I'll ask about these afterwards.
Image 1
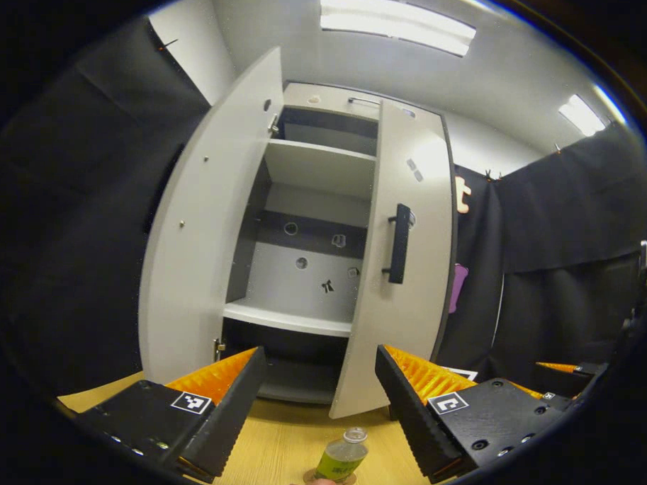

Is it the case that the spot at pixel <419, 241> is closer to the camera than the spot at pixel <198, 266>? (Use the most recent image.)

no

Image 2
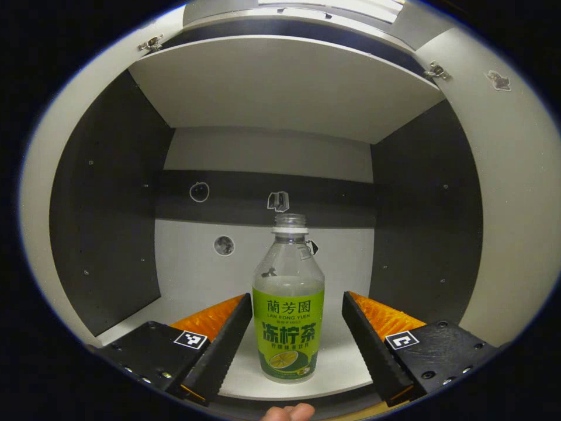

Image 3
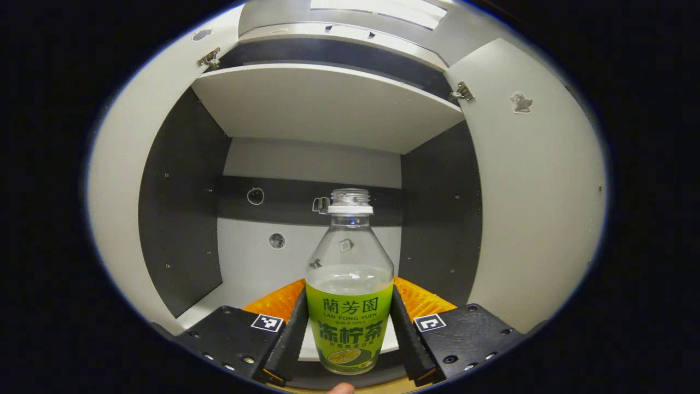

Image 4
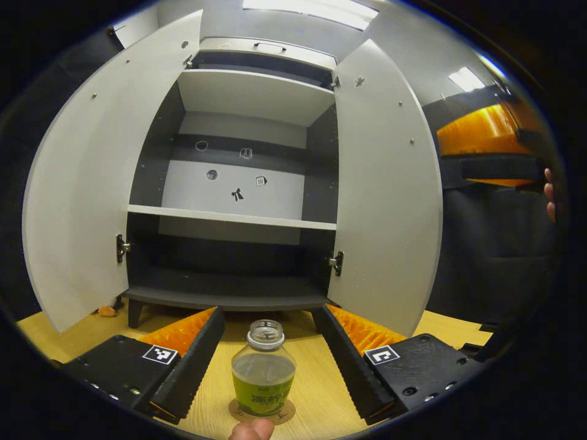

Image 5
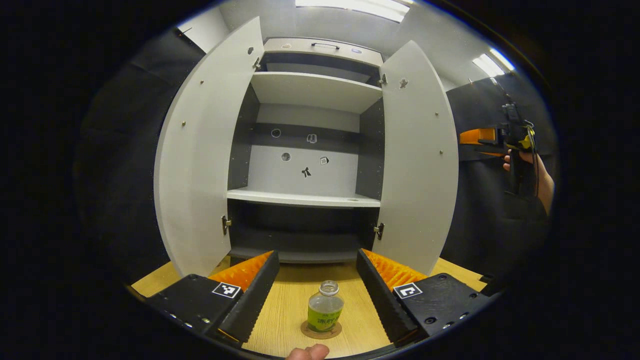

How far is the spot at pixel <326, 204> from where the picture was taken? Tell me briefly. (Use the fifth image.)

I'd say 42.5 centimetres.

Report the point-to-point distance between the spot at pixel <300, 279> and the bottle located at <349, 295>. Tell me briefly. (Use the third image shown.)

They're about 34.9 centimetres apart.

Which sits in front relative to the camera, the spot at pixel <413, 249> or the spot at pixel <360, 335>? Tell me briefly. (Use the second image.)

Should be the spot at pixel <360, 335>.

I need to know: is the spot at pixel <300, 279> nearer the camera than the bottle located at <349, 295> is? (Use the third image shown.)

no

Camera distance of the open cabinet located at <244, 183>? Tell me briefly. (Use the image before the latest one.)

Maybe 63.0 centimetres.

